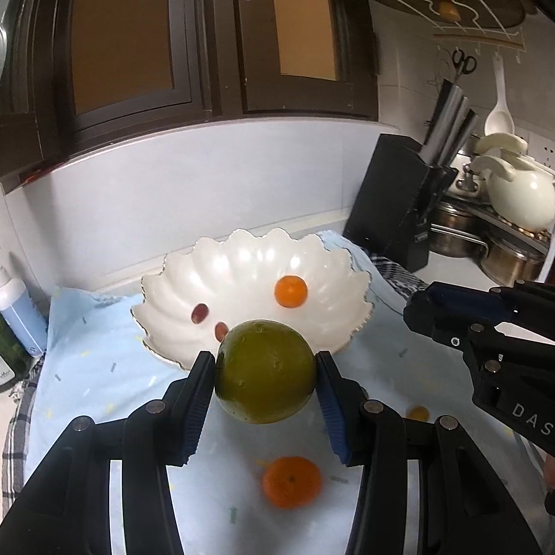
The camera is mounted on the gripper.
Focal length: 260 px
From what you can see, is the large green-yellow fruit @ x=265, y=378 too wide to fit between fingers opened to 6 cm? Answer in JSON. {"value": false}
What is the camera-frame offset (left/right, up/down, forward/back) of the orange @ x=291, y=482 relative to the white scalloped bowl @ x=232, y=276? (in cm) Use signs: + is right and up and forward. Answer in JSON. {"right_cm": 6.8, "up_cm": -15.9, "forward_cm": -24.9}
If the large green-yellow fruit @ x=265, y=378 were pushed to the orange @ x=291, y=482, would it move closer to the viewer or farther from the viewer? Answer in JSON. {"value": "farther"}
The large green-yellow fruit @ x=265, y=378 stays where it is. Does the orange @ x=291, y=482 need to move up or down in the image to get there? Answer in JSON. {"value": "up"}
